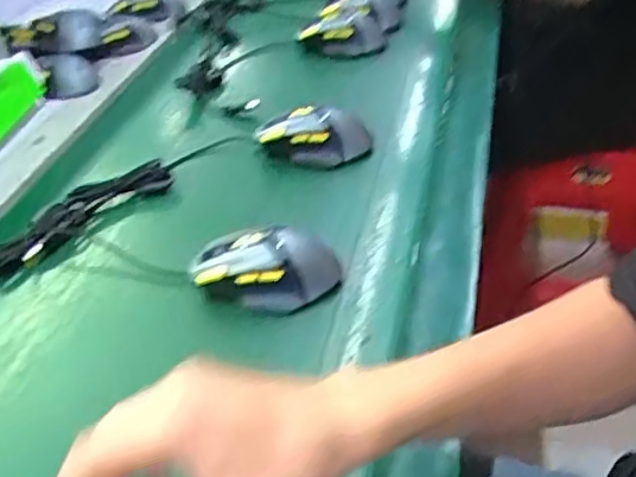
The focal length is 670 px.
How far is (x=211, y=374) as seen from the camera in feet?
1.08

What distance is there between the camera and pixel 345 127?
697 mm

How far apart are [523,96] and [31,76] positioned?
725 millimetres

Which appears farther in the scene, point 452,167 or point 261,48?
point 261,48

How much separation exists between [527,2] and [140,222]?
66.3 cm

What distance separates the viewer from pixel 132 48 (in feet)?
2.98

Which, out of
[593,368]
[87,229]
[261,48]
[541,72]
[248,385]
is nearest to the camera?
[248,385]

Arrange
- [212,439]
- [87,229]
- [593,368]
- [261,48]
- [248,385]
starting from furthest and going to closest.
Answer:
[261,48], [87,229], [593,368], [248,385], [212,439]

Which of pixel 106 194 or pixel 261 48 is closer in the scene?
pixel 106 194

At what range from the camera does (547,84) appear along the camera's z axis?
108.5cm

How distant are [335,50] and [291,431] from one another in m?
0.65

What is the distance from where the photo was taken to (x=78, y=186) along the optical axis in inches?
25.36

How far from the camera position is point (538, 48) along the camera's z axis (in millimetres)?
1033

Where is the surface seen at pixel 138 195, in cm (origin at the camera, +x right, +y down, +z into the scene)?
(-17.3, -4.2, 64.8)

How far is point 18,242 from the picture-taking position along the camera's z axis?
1.929 feet

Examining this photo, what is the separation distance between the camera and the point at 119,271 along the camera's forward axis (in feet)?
1.87

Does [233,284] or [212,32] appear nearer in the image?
[233,284]

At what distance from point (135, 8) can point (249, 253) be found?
63.6 cm

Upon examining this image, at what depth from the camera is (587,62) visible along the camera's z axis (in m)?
1.09

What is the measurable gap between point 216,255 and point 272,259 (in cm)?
4.6

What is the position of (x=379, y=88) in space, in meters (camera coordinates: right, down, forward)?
(0.078, -0.191, 0.858)

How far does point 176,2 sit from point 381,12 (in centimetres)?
31.4

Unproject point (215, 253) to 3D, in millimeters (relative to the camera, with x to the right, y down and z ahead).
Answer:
(-82, 12, 541)
